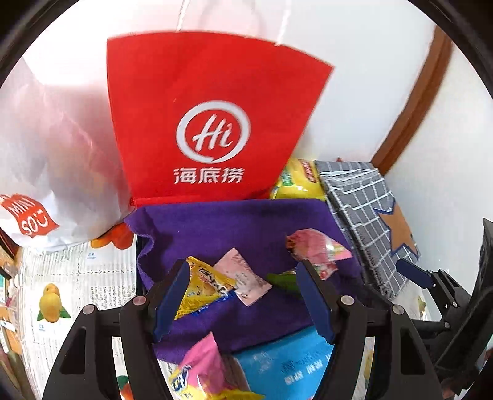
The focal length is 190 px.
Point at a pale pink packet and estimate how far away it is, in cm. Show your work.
Position in the image: (233, 266)
Endpoints: (221, 257), (260, 297)
Apparent size = √((260 − 221)² + (297 − 257)²) = 56 px
Real size ≈ 7.6 cm
Distance = focal length × real size / apparent size = 190 × 7.6 / 56 = 25.8 cm
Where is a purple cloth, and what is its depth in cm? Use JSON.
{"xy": [202, 231], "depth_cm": 29.1}
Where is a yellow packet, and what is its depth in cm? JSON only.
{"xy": [298, 181], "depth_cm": 35.8}
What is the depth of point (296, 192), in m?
0.349
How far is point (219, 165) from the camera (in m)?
0.239
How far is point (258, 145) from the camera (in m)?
0.227
